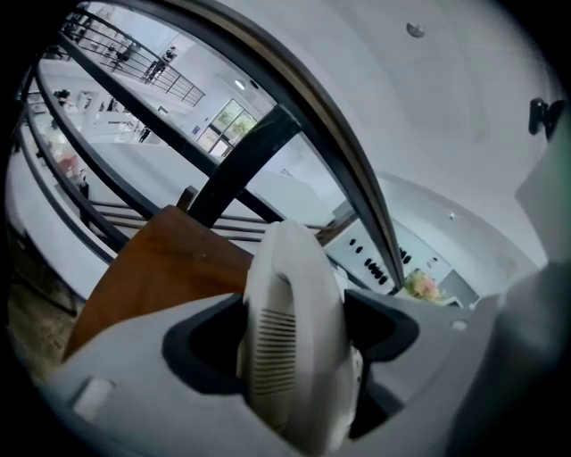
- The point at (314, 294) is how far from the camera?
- I'd say 88 millimeters.
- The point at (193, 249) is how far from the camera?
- I'd say 184 millimeters.
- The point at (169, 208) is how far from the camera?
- I'd say 187 millimeters.
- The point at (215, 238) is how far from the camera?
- I'd say 241 millimeters.
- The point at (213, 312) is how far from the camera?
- I'd say 66 millimeters.
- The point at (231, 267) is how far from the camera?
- I'd say 225 millimeters.
